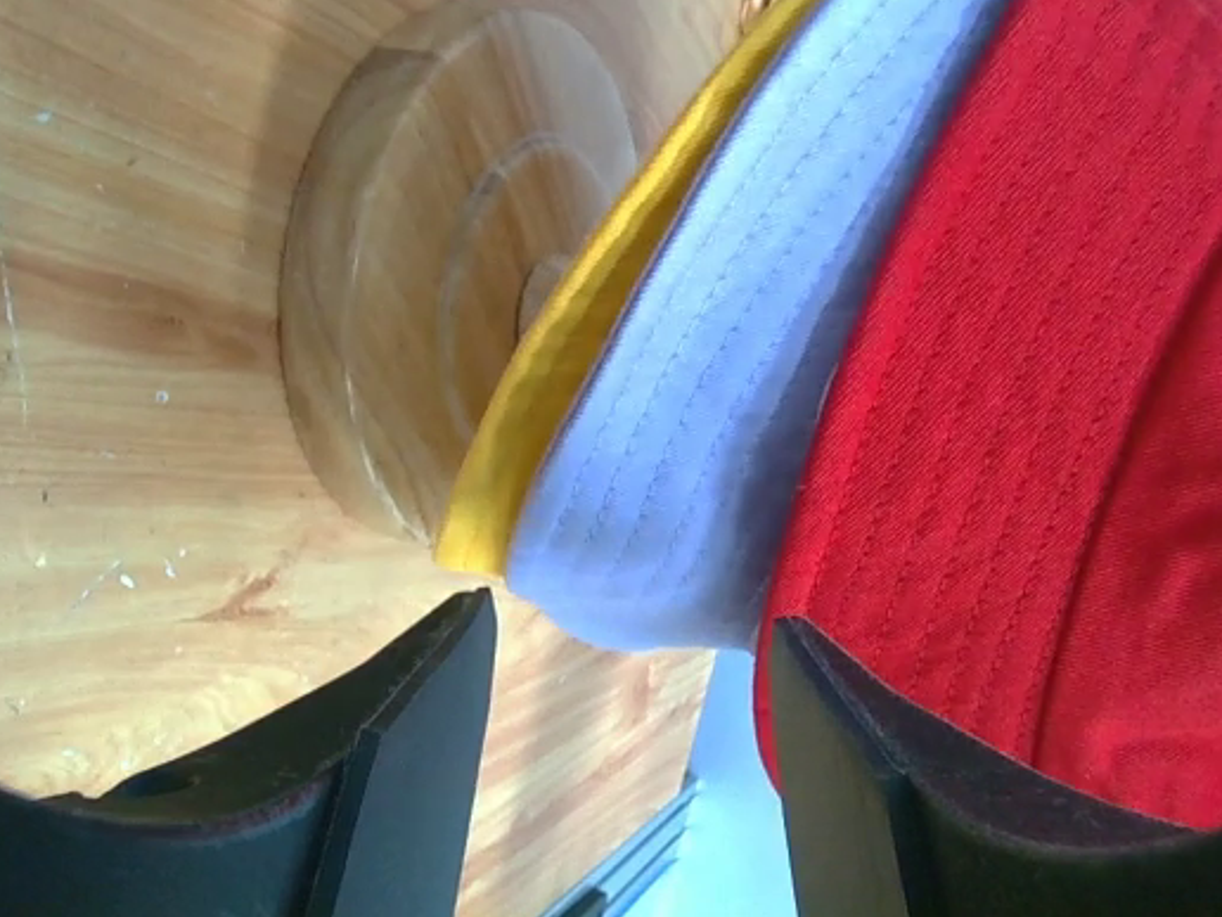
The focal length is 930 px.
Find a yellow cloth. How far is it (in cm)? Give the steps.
Pixel: (560, 349)
Edges: (446, 568), (775, 2)
Span in the image = sqrt((775 - 446)^2 + (568 - 2)^2) = 655 px
Actual span ≈ 11.4 cm
Depth = focal length * actual span / span in the image = 930 * 11.4 / 655 = 16.2 cm
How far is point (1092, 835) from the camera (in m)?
0.066
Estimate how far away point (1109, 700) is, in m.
0.159
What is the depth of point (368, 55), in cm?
21.7
